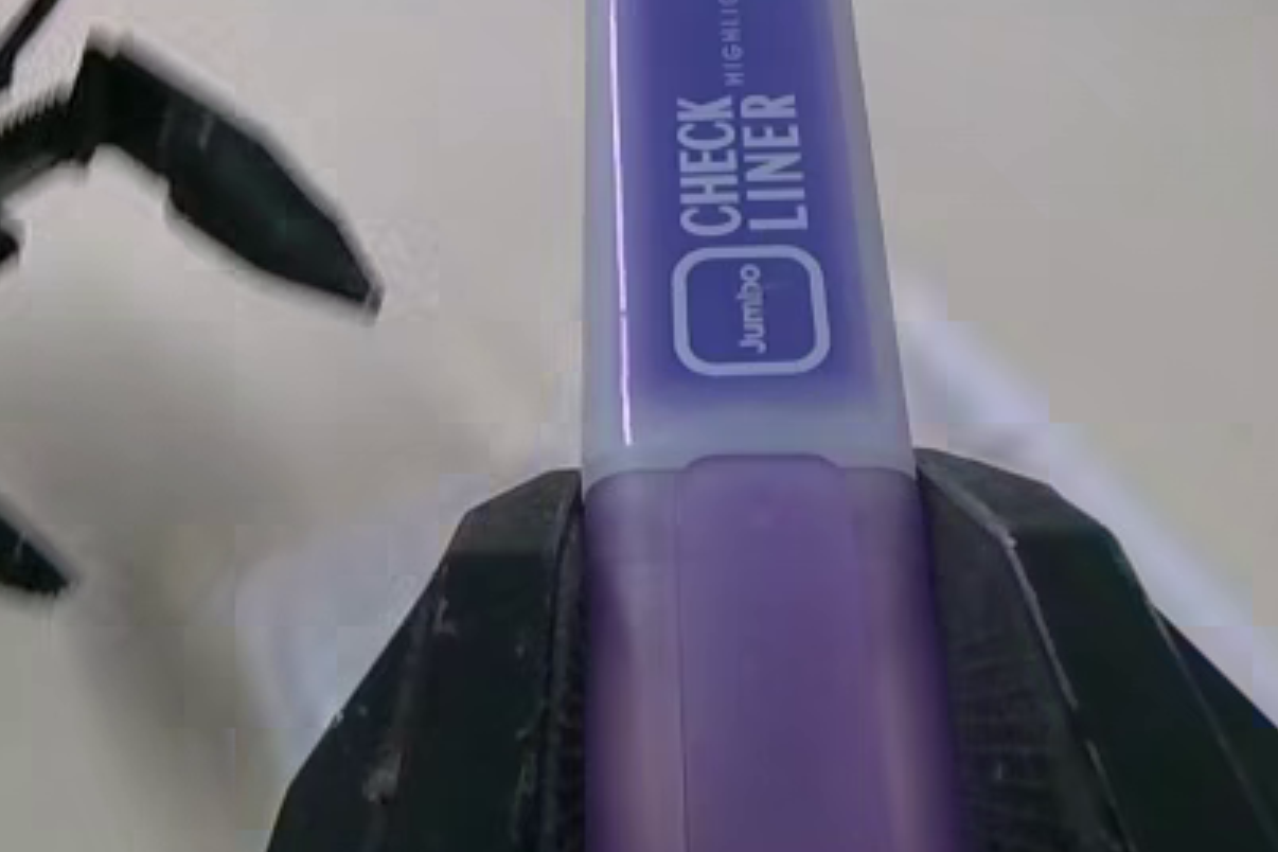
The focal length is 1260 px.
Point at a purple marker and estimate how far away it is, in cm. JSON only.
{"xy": [742, 408], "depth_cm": 9.2}
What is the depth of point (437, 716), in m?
0.065
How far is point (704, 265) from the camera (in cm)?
9.9
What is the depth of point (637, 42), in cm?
11.0
